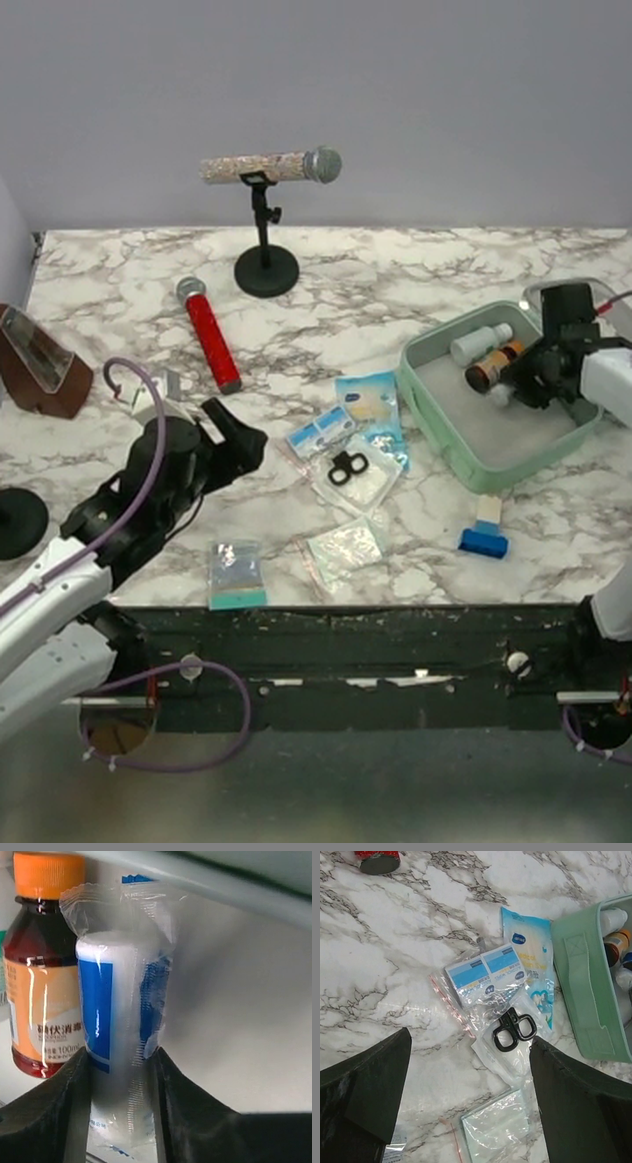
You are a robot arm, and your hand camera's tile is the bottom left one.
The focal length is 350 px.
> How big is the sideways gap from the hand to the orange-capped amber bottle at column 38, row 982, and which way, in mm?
From here, 35 millimetres left.
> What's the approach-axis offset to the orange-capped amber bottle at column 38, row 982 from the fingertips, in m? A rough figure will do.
About 0.02 metres along the axis.
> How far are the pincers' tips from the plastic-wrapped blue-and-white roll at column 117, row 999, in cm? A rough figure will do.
About 4 centimetres straight-line.
